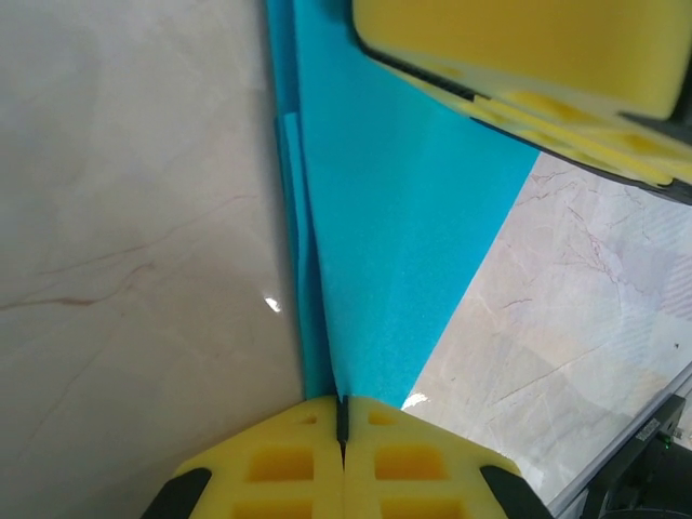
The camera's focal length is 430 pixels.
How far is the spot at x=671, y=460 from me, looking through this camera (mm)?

It's roughly 320 mm from the lens.

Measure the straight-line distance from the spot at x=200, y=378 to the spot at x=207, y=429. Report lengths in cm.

1.1 cm

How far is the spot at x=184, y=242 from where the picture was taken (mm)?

63 mm from the camera.

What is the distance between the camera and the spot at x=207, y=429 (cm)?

Close to 7.5 cm.

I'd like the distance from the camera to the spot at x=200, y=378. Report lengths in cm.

7.1 cm or so.

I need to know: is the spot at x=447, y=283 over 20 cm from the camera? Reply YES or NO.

NO

